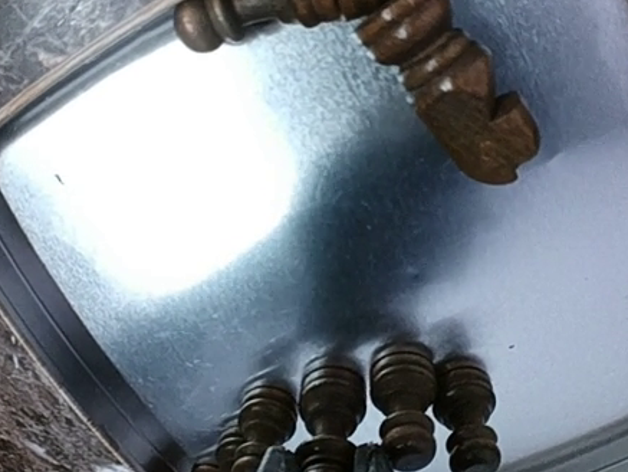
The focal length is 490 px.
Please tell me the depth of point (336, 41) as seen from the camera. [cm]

~8.6 cm.

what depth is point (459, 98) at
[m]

~0.073 m.

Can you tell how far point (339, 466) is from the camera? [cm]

~8.4 cm.

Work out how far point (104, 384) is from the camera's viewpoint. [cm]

~12.7 cm.

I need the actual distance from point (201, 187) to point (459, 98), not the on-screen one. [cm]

~5.5 cm.

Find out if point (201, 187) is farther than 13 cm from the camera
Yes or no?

No.

